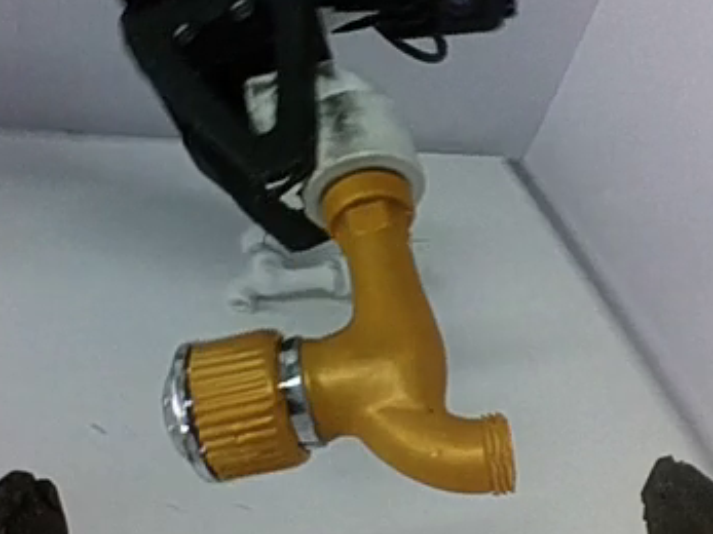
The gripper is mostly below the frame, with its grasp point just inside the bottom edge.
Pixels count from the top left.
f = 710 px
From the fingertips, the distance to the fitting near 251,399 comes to 7.9 cm.
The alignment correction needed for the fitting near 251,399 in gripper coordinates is 2.6 cm to the left and 4.0 cm down.
